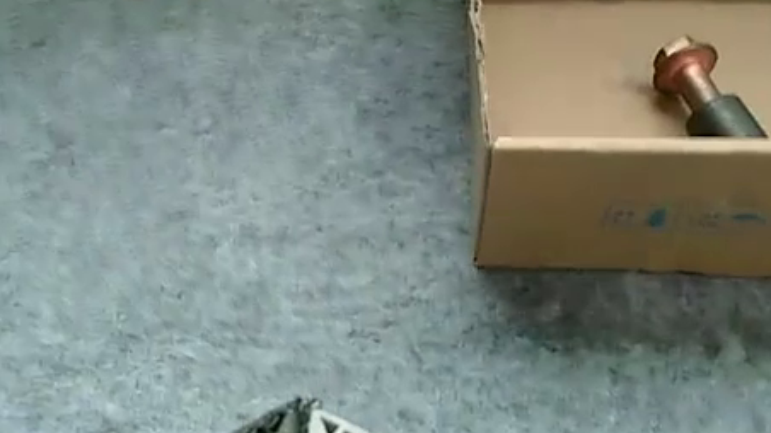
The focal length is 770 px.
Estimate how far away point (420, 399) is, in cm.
21.0
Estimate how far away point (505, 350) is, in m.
0.22
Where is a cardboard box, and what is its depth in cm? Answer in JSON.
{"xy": [592, 176], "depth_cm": 19.4}
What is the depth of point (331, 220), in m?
0.25
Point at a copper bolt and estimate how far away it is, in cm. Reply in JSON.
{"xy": [683, 62], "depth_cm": 25.1}
